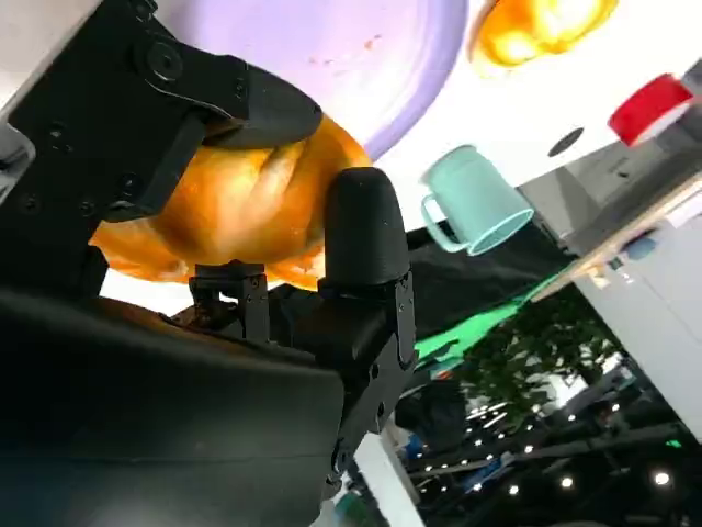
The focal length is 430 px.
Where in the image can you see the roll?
[231,202]

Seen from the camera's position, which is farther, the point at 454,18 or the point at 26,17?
the point at 454,18

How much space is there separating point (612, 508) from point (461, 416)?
227.4 cm

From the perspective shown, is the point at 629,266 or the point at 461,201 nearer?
the point at 461,201

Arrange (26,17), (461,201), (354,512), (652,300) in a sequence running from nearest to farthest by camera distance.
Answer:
(26,17) < (461,201) < (354,512) < (652,300)

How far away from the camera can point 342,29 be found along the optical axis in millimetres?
235

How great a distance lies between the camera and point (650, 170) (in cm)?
167.0

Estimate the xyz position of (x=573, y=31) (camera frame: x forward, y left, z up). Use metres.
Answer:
(0.279, -0.145, 0.156)

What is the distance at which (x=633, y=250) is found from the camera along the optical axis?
6.084 feet

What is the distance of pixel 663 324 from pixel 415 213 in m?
2.088

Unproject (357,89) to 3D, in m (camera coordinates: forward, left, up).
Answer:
(0.281, -0.003, 0.117)

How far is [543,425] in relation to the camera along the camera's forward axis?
15.426 feet

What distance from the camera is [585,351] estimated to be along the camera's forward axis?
149.22 inches

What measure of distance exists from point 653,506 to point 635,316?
10.911ft

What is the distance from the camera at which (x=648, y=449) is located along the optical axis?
4.349 metres

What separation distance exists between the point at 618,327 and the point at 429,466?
3.295 metres

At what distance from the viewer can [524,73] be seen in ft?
1.246

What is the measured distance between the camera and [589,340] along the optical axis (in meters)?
3.693

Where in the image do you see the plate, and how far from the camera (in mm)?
(330, 56), 248 mm
